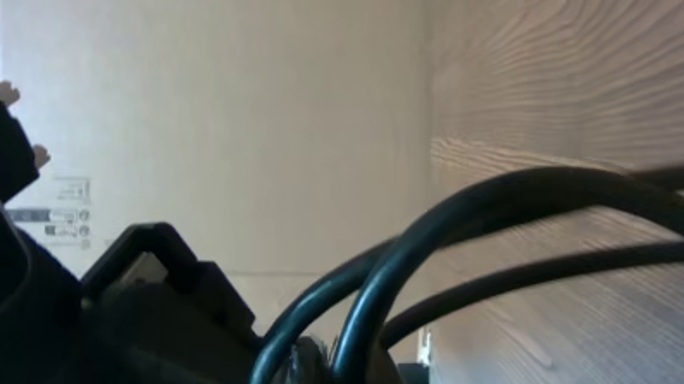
[request] Out of the spot at (652, 374) and the spot at (534, 9), which is closer in? Reply in plain English.
[reply] The spot at (652, 374), I think.
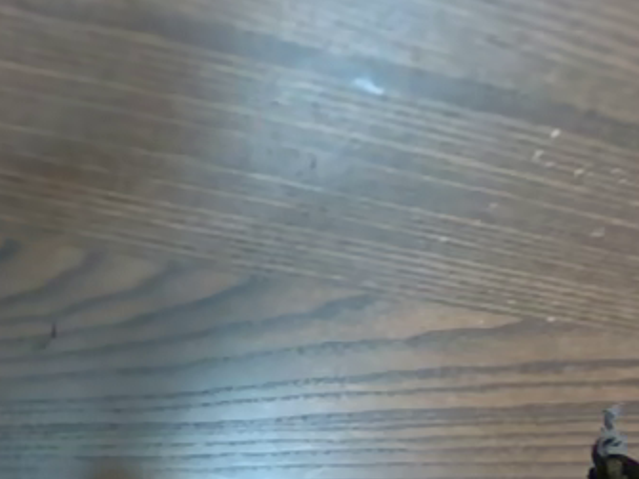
[request] Out of the spot at (422, 83) and the spot at (618, 363), which is closer in? Reply in plain English.
[reply] The spot at (422, 83), I think.
